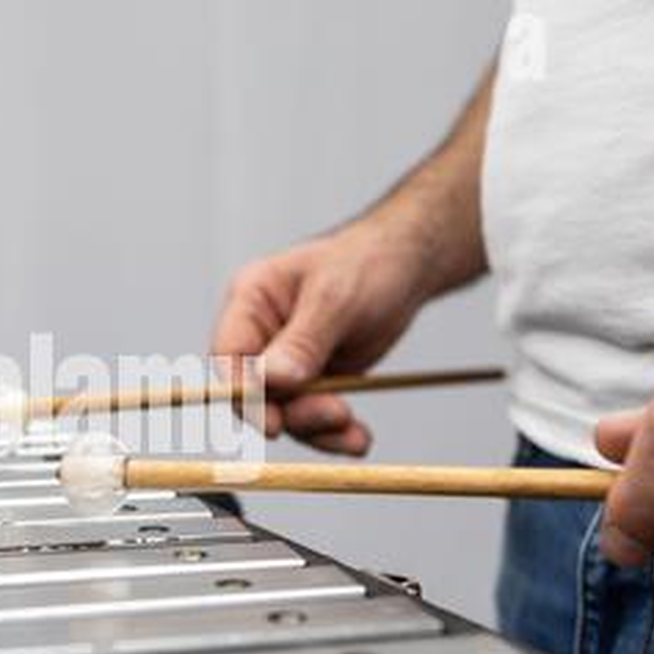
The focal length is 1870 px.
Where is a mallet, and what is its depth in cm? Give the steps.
Location: (120, 476)
Endpoints: (64, 476), (611, 487)
Size in the image = √((611 - 64)² + (487 - 476)²) = 547 px
Actual size ≈ 23.9 cm
Depth = focal length · actual size / size in the image = 1870 · 23.9 / 547 = 81.7 cm
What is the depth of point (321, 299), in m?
1.142
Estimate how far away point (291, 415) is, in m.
1.154
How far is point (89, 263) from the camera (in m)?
1.855
